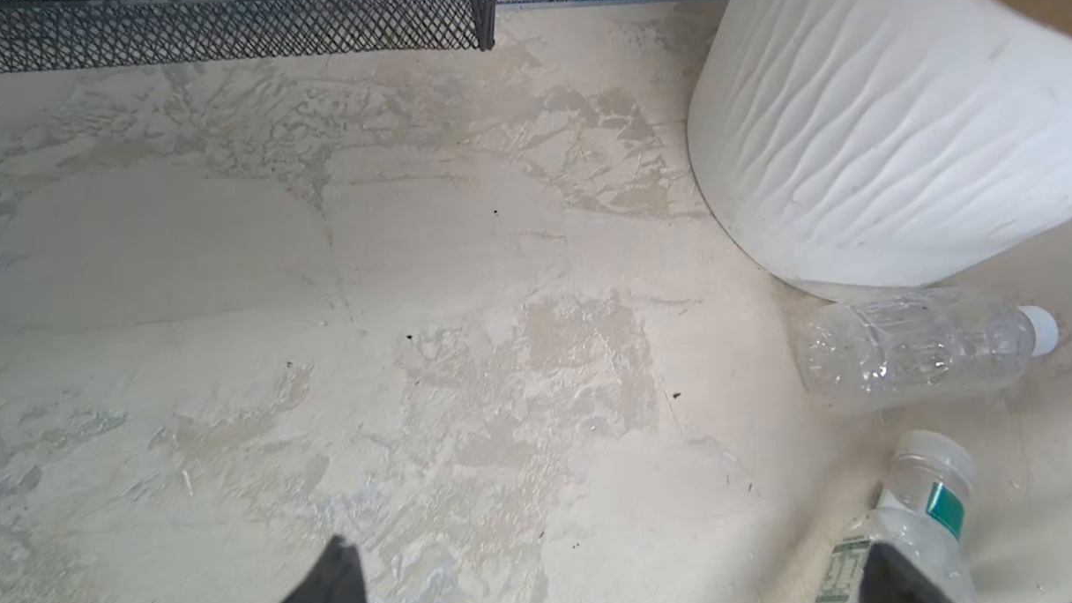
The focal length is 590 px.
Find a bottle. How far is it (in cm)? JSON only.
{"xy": [941, 343], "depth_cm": 33.4}
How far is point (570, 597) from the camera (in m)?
0.294
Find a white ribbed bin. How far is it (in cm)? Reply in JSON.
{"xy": [906, 126], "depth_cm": 25.5}
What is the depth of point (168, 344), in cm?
30.4
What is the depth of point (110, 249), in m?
0.318
